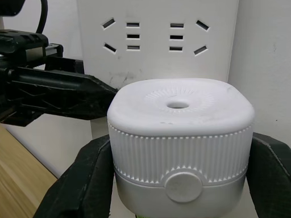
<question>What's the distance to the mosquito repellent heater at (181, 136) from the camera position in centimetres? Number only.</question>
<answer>6.9</answer>
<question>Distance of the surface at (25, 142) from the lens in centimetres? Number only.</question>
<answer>46.8</answer>
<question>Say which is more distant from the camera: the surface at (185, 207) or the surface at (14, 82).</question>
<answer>surface at (14, 82)</answer>
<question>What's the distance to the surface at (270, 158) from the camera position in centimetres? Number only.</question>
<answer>7.0</answer>
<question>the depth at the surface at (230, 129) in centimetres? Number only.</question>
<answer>6.9</answer>
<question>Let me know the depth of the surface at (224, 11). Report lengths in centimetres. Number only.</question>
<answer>10.6</answer>
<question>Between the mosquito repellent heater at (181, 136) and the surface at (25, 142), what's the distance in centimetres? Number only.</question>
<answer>47.9</answer>
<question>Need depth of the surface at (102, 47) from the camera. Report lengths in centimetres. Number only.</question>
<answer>12.0</answer>
